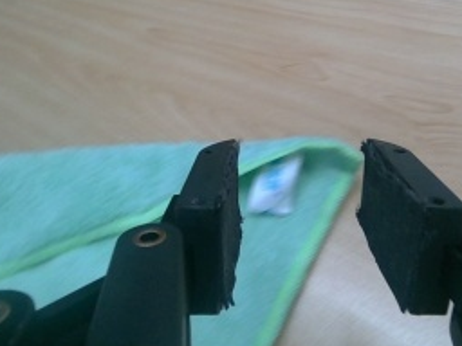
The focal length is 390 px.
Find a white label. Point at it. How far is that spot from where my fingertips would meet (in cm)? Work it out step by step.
Where the fingertips would meet: at (299, 172), depth ~ 11.2 cm
White label: at (275, 184), depth ~ 20.3 cm
Forward = object depth - fingertip depth = 20.3 - 11.2 = 9.1 cm
Right of the fingertips ~ -0.5 cm
Down from the fingertips ~ 1.2 cm
Straight-line distance = sqrt(forward**2 + right**2 + down**2) = sqrt(9.1**2 + (-0.5)**2 + 1.2**2) = 9.2 cm
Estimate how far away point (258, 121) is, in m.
0.23
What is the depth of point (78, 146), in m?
0.25
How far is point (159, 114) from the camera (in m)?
0.25
